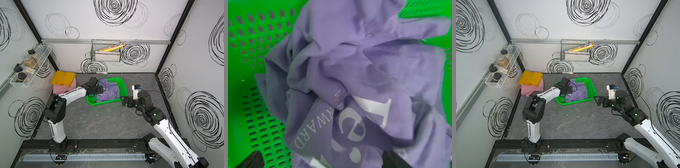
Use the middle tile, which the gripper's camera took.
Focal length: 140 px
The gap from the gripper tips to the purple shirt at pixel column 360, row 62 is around 8.5 cm.
